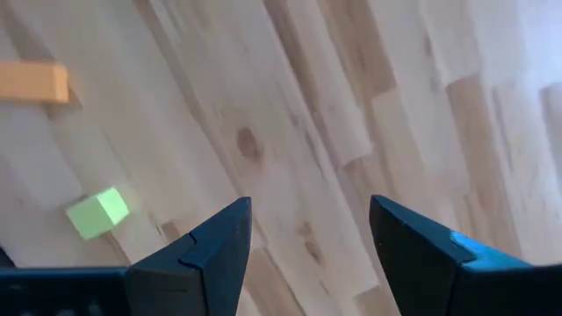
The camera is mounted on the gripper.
Give the sideways direction in the photo in which the orange block at pixel (33, 82) must be moved to align with the gripper.
Answer: right
The green block at pixel (97, 214) won't move. To reach it, does the orange block at pixel (33, 82) go up or down in the image?
Answer: down
Judging by the picture, is the gripper right of the green block at pixel (97, 214) or left of it?
Answer: right
